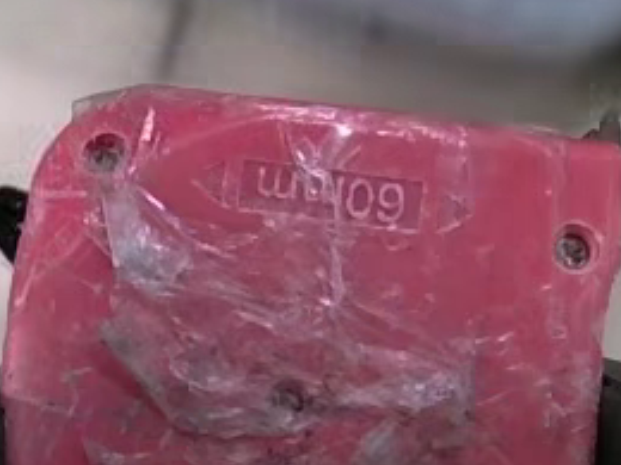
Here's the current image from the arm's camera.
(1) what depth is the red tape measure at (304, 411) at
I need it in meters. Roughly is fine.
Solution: It's roughly 0.08 m from the lens.
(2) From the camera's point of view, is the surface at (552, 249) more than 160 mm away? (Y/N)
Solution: N.
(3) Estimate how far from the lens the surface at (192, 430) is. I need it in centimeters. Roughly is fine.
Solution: 8 cm or so.
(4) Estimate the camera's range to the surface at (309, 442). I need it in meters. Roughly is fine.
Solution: Depth: 0.08 m.
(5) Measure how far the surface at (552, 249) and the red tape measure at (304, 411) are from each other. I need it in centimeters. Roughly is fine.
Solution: I'd say 3 cm.
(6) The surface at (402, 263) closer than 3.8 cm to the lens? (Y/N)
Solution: N.
